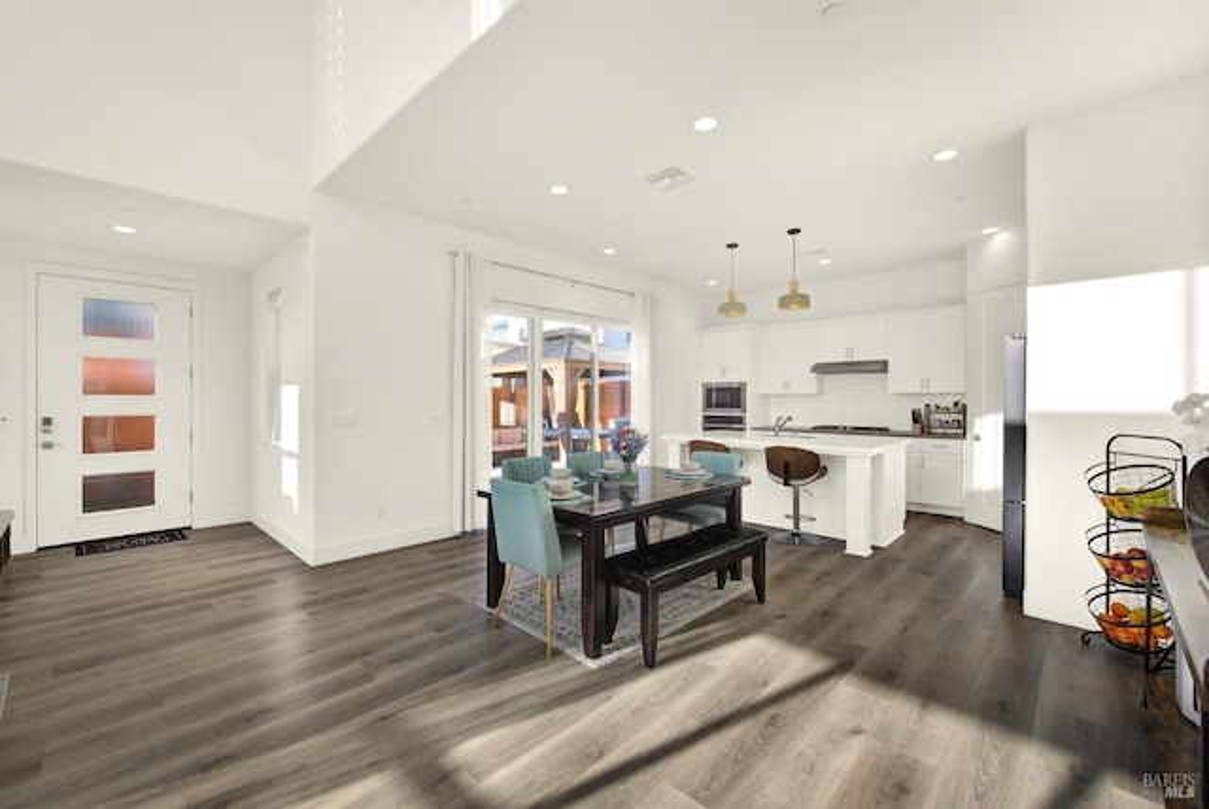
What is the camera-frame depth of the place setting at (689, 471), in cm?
395.9
